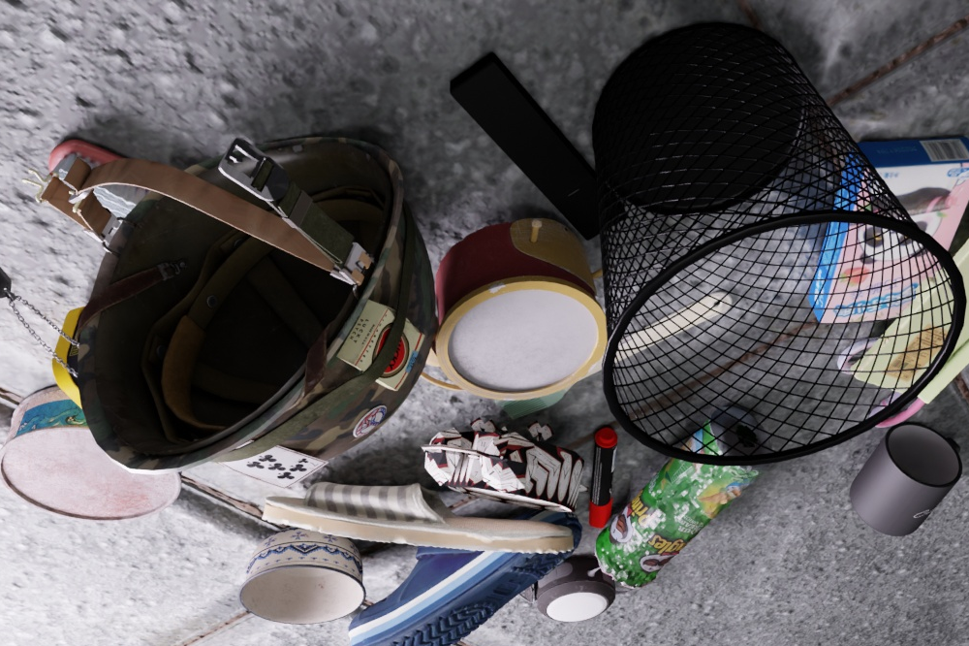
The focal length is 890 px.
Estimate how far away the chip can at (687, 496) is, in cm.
85.9
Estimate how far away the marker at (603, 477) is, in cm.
85.9
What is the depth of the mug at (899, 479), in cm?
89.0
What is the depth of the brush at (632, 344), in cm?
73.7
